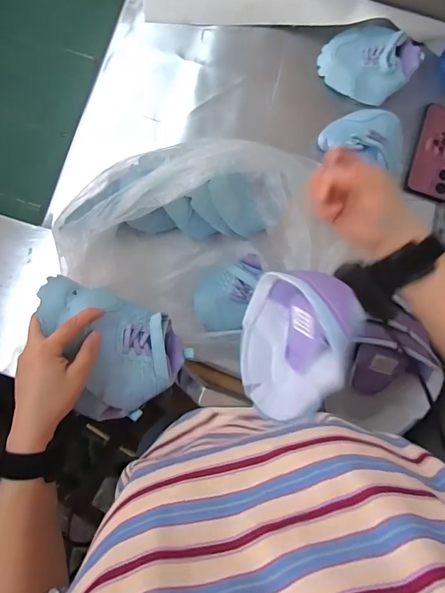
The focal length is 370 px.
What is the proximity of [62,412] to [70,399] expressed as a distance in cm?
1.4

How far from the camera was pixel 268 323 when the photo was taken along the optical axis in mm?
429

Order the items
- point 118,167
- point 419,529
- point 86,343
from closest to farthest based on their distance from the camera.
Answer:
point 419,529 < point 86,343 < point 118,167

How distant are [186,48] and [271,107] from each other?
193 millimetres

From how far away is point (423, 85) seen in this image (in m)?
0.642

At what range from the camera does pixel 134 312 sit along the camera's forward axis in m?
0.466

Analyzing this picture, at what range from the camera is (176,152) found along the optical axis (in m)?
0.462

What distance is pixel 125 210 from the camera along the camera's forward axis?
0.453 m

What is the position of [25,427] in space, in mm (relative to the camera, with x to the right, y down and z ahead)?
(-191, 122, 361)

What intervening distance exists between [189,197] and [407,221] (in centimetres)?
27.1

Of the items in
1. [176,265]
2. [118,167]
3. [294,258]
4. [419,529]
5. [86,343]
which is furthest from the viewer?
[176,265]

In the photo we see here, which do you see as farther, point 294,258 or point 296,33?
point 296,33

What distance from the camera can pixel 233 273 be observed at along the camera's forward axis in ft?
1.876

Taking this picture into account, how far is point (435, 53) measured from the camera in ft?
2.059

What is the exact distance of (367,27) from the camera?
0.598 meters

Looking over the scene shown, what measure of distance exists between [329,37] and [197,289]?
1.698 ft

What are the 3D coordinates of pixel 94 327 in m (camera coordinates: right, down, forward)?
(-0.147, 0.032, 0.416)

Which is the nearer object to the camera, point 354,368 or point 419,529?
point 419,529

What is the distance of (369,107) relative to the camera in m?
0.629

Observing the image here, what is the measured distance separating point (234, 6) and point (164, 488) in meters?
0.723

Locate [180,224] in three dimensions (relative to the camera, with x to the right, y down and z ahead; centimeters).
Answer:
(-6.5, -11.3, 54.2)

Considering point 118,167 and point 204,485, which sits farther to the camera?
point 118,167

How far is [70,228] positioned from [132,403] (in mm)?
244
